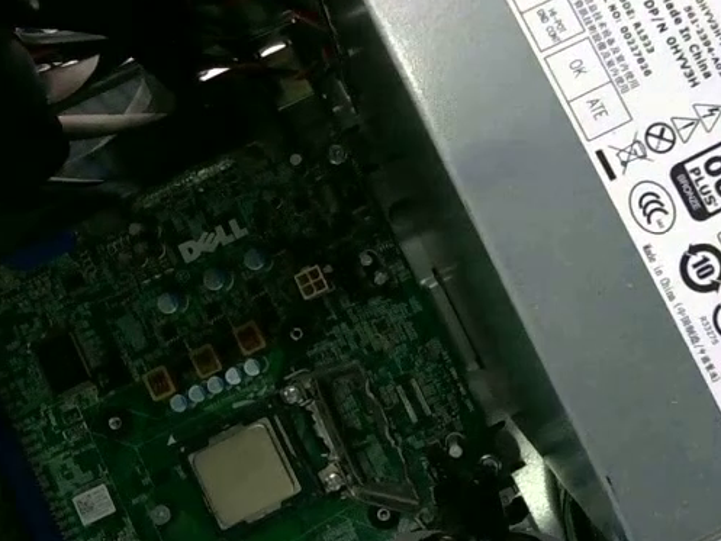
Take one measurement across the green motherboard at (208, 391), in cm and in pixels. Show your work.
Physical span ≈ 16.1 cm
Edge pixels: (33, 468), (427, 297)
Span in the image = √((427 - 33)² + (468 - 297)²) = 430 px
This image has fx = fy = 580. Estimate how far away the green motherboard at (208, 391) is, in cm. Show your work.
Depth = focal length × physical span / span in the image = 580 × 16.1 / 430 = 21.7 cm
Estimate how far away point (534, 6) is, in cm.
8.3
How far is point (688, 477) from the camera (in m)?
0.079
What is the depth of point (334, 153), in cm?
22.3
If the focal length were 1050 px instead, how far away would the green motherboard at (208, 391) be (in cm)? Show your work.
Depth = focal length × physical span / span in the image = 1050 × 16.1 / 430 = 39.3 cm
